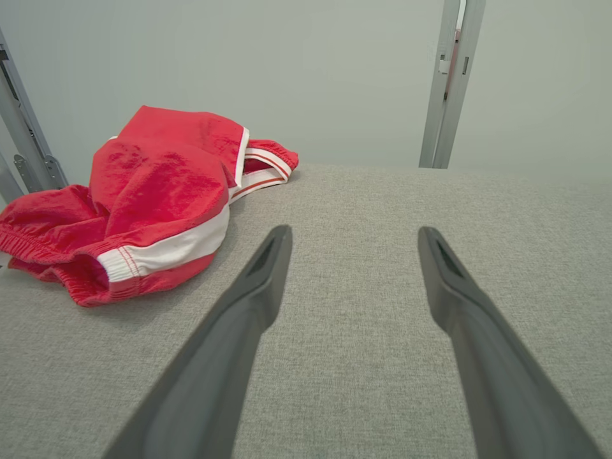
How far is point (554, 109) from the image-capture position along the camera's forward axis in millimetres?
624

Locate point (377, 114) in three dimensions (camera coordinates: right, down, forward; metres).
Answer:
(0.165, -0.268, 0.696)

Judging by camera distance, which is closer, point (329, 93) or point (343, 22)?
point (343, 22)

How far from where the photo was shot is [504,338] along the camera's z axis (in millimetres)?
61

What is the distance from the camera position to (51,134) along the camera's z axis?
851mm

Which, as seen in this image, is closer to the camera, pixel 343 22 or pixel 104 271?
pixel 104 271

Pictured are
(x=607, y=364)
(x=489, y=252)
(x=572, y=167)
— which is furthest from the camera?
(x=572, y=167)

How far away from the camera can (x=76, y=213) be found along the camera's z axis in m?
0.271

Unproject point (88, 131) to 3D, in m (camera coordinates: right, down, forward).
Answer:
(-0.546, -0.248, 0.832)

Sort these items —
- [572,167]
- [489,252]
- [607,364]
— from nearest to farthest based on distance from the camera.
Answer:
[607,364] → [489,252] → [572,167]

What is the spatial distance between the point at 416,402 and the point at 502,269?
0.144m

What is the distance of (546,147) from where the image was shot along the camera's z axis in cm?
67.3

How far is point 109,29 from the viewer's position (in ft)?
2.251

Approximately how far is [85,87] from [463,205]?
874mm

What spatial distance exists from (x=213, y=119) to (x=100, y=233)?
0.560 feet

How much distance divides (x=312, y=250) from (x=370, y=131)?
52.6 cm

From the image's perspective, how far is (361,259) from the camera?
27.1 centimetres

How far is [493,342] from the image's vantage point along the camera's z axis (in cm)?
6.1

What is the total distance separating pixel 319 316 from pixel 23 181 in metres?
0.995

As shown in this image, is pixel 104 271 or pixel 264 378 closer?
pixel 264 378

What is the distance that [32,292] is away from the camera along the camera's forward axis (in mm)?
277

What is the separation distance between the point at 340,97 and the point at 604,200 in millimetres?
528

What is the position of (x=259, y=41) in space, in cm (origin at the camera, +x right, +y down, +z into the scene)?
(-9.6, -39.7, 65.1)
